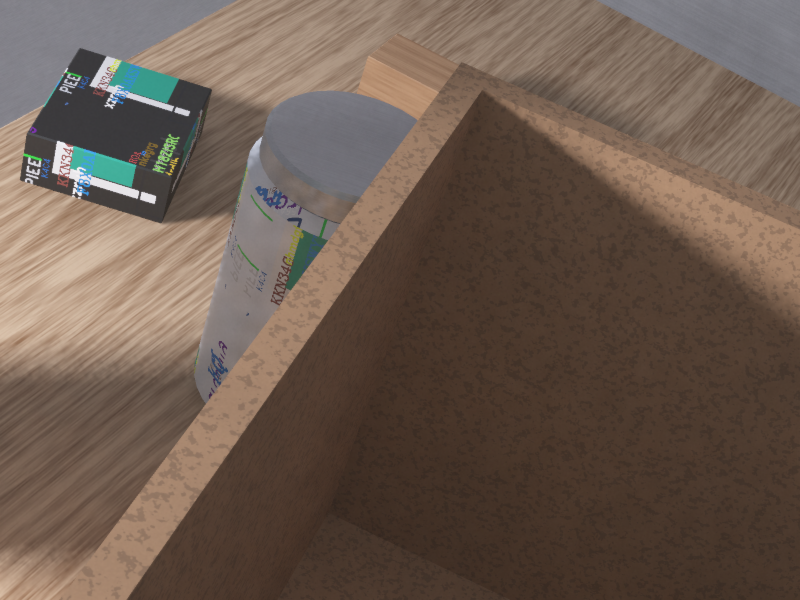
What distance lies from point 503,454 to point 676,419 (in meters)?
0.073

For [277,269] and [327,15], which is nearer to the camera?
[277,269]

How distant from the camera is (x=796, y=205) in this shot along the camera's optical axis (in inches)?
37.96

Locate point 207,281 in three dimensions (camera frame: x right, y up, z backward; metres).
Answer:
(-0.093, 0.009, -0.757)

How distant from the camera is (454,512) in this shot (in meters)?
0.636

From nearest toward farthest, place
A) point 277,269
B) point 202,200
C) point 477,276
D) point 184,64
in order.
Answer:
1. point 477,276
2. point 277,269
3. point 202,200
4. point 184,64

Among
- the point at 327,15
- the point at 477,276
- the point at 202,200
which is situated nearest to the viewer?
the point at 477,276

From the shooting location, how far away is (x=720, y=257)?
530 mm

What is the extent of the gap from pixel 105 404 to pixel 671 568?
250 mm

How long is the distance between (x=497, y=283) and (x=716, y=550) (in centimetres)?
13.7

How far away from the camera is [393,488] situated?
0.640 m

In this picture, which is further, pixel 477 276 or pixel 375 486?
pixel 375 486

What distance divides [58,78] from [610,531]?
6.057 ft

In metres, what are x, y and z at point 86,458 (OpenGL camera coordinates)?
(-0.131, -0.066, -0.651)

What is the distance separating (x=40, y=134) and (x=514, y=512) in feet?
1.007

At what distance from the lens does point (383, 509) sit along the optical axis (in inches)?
25.53

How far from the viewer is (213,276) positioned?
76.1 centimetres

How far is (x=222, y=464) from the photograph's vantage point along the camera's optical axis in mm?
367

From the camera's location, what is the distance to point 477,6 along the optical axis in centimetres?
104.8

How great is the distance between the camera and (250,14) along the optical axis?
95.9cm

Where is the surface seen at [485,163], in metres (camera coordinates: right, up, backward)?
(0.030, 0.047, -0.542)

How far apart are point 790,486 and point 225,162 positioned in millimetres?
382

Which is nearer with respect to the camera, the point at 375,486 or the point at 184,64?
the point at 375,486
